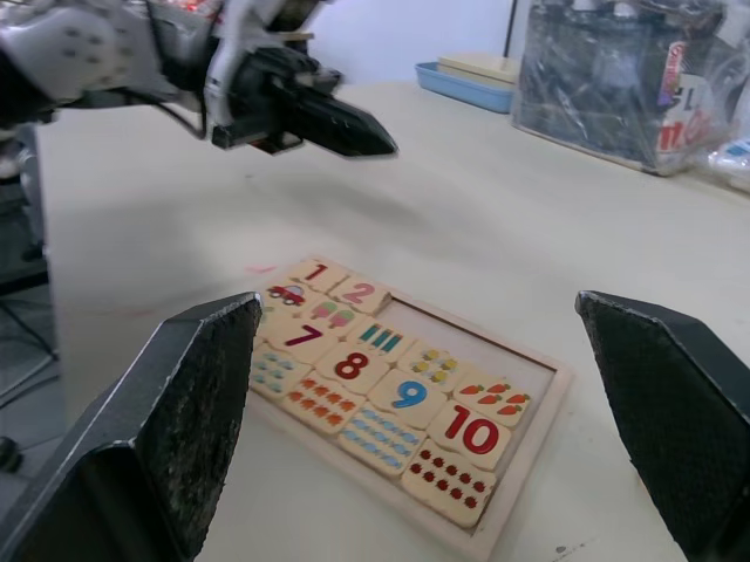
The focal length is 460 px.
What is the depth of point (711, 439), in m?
0.062
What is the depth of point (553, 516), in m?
0.186
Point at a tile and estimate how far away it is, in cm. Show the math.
Location: (379, 438)
Edges: (351, 421), (411, 457)
Apparent size = sqrt((411 - 351)^2 + (457 - 421)^2) = 70 px
Real size ≈ 3.4 cm
Distance from the camera = focal length * real size / apparent size = 460 * 3.4 / 70 = 22.3 cm
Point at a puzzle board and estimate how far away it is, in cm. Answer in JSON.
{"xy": [434, 410], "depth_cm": 22.7}
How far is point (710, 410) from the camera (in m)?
0.062
